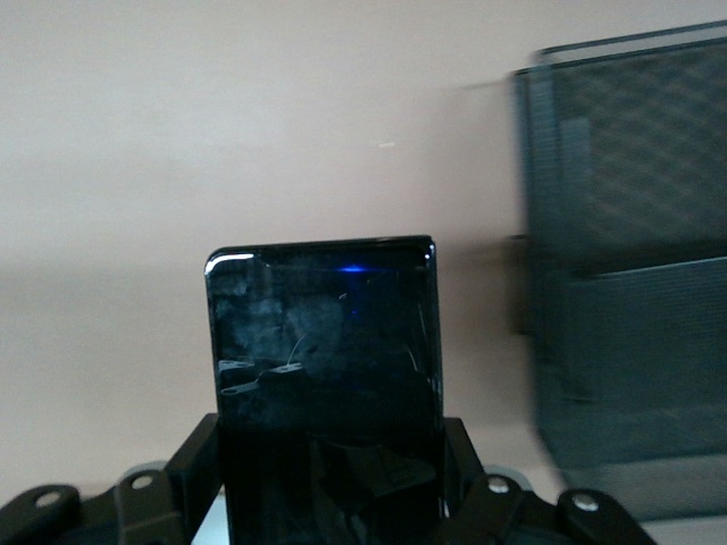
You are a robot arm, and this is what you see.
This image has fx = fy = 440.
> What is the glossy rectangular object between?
It is between the two gripper fingers at the bottom of the photo.
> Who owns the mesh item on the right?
The photo can't show who owns it.
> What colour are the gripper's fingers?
The gripper's fingers are black.
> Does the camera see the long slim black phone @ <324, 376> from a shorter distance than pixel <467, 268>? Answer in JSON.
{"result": true}
